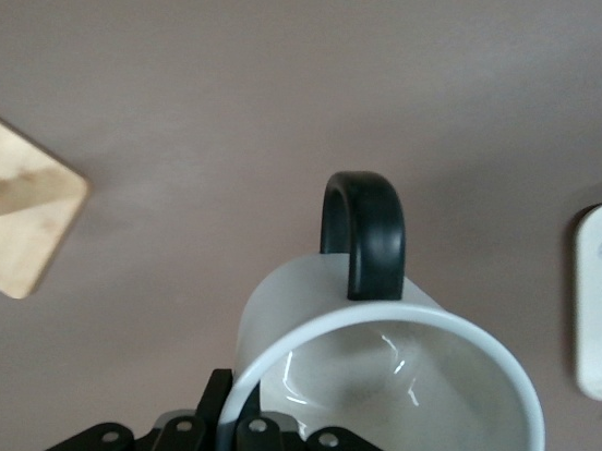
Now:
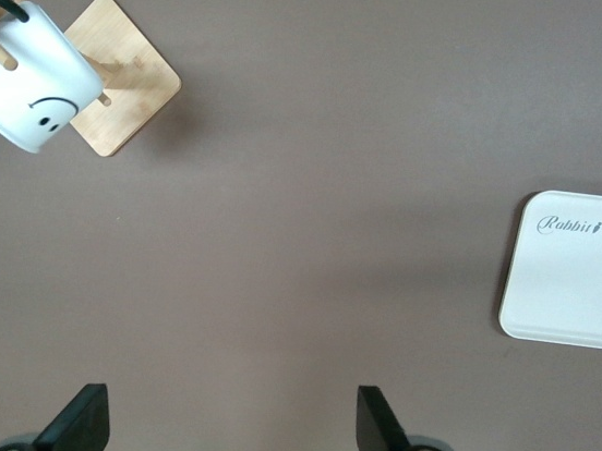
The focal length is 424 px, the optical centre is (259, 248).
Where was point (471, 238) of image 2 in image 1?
[514, 282]
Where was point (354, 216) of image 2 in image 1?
hidden
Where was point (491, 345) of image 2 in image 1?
[572, 406]
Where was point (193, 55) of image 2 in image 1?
[93, 144]
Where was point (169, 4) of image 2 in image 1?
[43, 88]
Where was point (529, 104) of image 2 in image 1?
[553, 92]
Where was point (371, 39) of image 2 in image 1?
[318, 63]
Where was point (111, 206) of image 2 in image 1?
[49, 352]
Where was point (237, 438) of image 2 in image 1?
out of view
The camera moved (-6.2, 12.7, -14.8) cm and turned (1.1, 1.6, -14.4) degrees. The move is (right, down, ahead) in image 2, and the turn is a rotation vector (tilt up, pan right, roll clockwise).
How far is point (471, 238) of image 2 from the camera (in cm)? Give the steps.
In image 1: (514, 282)
Lens distortion: small
With the camera's turn undone = (514, 282) rotated by (-1.1, -1.6, 14.4) degrees = (482, 350)
Parallax in y = 350 - 238 = 112 px
Pixels from centre = 350 - 248 = 102 px
Depth = (focal length * move down - pixels from centre * move ahead) / parallax = (424 * 12.7 - 102 * (-14.8)) / 112 = (5384.8 - (-1509.6)) / 112 = 6894.4 / 112 = 61.6 cm
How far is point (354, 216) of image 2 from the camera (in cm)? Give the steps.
In image 1: hidden, so can't triangulate
Depth: about 61.4 cm
